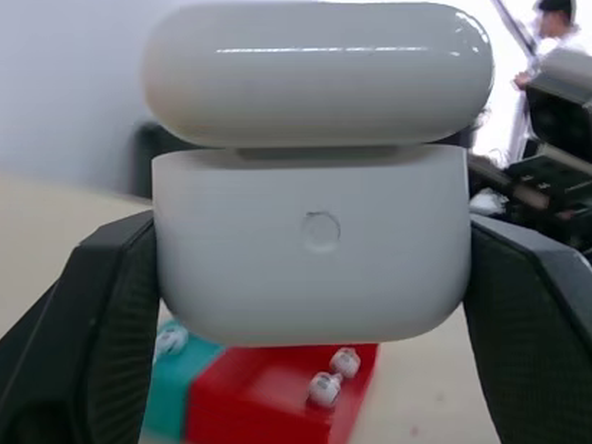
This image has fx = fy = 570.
Calculate the distance from the spot at column 298, row 414 to the case at pixel column 315, row 178. about 0.209 m
I need to know: is the case at pixel column 315, row 178 nearer the camera than the spot at column 298, row 414 is? yes
Can you tell me which is farther away, the spot at column 178, row 398 or the spot at column 480, row 56? the spot at column 178, row 398
Checking: how far is the spot at column 480, row 56 from the spot at column 178, row 398? about 0.256 m
Give me the depth of the spot at column 89, row 286. about 0.070 m
Is the spot at column 250, row 36 out past 0.2 m from the camera? no
